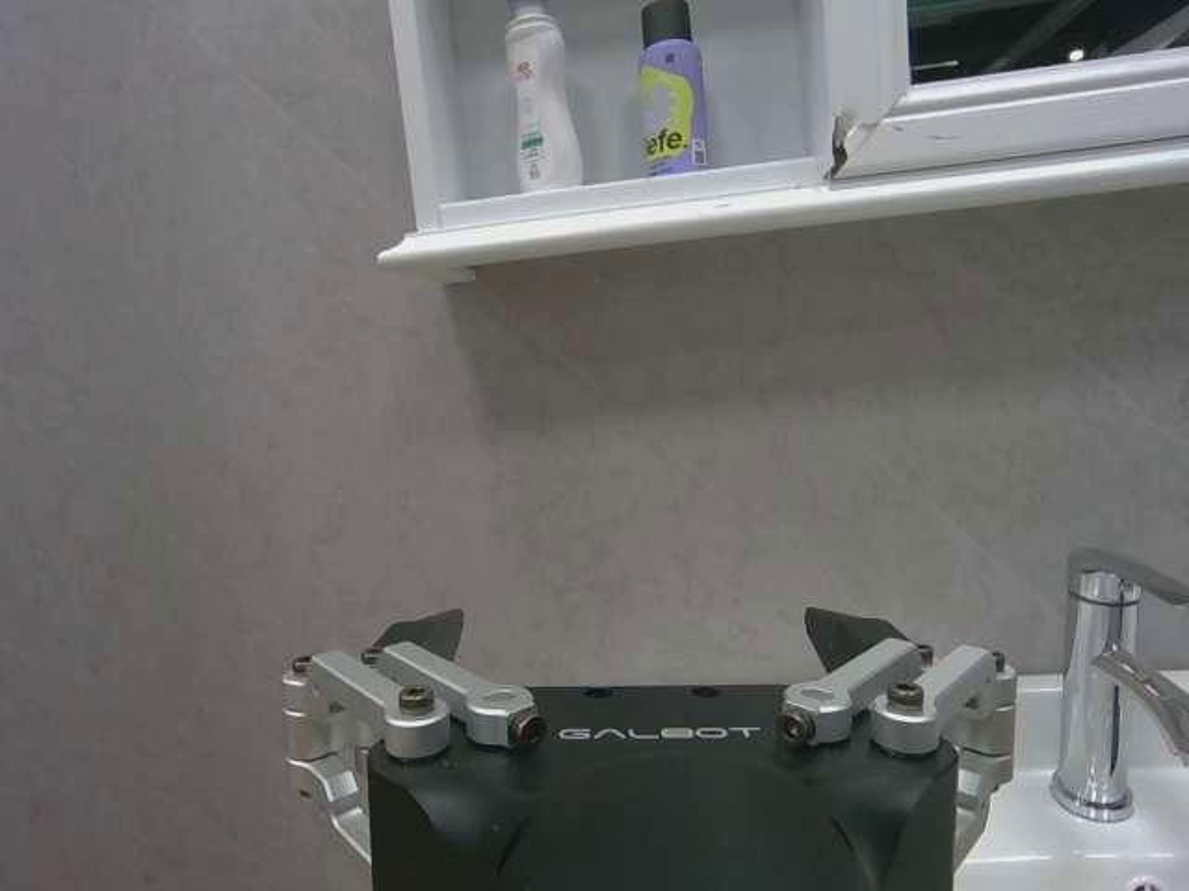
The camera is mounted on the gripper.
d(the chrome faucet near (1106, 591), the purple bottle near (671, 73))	17.9 inches
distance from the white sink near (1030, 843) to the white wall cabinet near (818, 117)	20.6 inches
